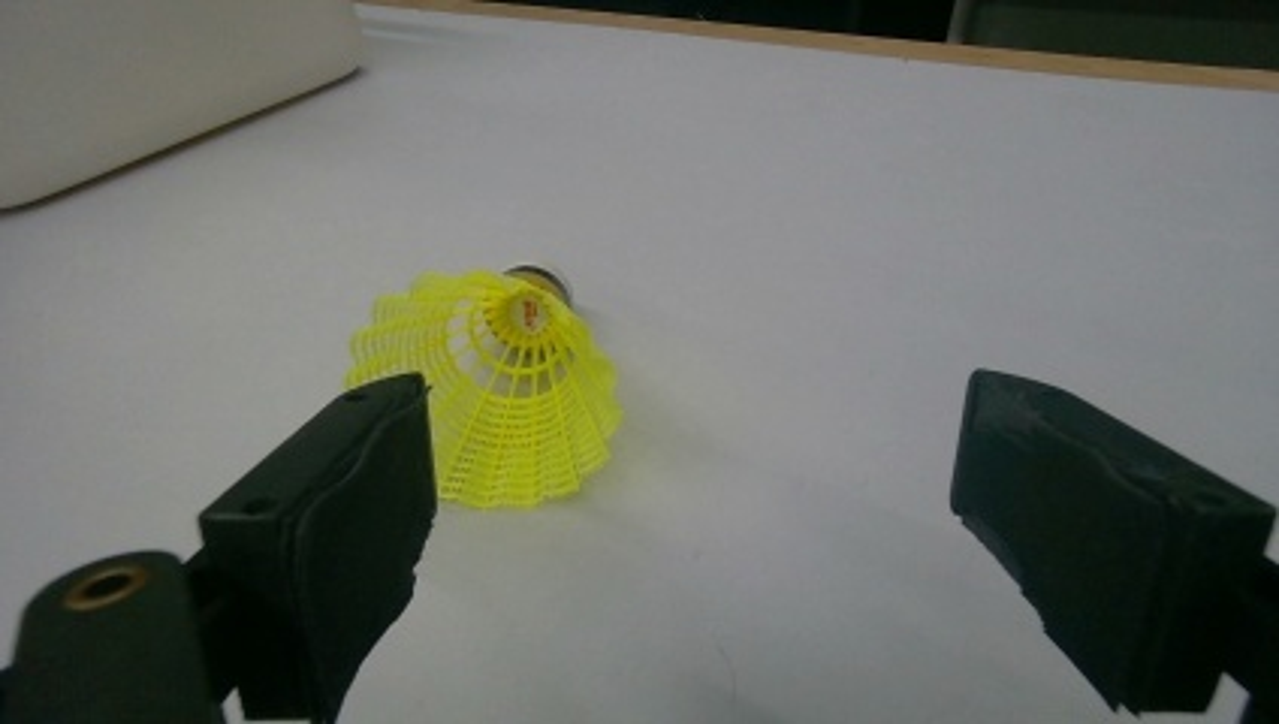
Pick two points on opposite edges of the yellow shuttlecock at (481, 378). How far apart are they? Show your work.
Real size ~ 6.2 cm
Endpoints: (423, 277), (550, 496)
Apparent size = sqrt((550 - 423)**2 + (496 - 277)**2) = 253 px
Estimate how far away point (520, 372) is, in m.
0.196
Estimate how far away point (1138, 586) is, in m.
0.066
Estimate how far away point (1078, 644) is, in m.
0.074
